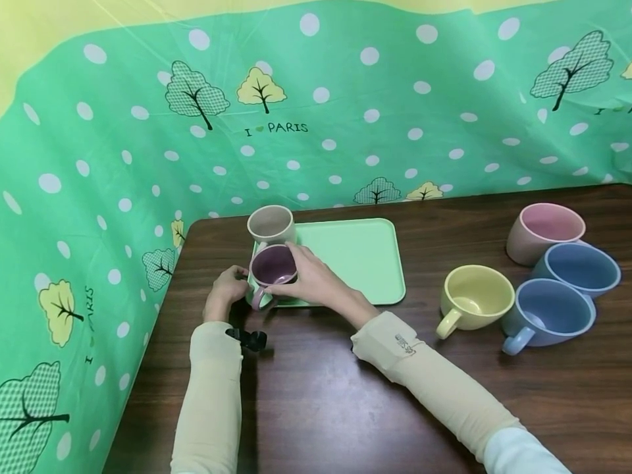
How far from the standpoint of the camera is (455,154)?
588 millimetres

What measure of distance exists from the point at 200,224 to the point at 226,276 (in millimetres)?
292

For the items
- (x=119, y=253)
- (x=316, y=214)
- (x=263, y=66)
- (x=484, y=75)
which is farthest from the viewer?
(x=316, y=214)

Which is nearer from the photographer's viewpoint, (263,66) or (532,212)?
(263,66)

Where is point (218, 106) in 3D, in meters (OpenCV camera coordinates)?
(-0.161, -0.240, 0.507)

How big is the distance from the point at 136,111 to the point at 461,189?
65.4cm

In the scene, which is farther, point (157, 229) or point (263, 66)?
point (157, 229)

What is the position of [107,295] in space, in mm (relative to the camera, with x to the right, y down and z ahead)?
(-307, 95, 445)

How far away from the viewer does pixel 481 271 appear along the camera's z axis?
455 millimetres

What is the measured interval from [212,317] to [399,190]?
1.559 feet

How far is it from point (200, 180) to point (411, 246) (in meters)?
0.475

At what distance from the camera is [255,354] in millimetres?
531

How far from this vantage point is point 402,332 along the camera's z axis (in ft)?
1.278

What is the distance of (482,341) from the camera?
0.497 metres

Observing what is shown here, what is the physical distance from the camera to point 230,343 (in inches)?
16.99

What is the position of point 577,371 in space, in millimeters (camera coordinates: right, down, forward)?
(379, 216, 452)

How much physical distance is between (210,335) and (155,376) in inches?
8.20

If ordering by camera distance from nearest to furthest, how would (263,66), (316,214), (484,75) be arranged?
1. (484,75)
2. (263,66)
3. (316,214)

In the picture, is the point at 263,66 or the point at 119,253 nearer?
the point at 263,66

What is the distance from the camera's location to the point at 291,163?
620 millimetres

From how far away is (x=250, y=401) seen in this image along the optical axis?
0.488 metres

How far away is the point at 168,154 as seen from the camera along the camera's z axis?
0.600m

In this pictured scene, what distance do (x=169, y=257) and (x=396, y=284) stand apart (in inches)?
19.10
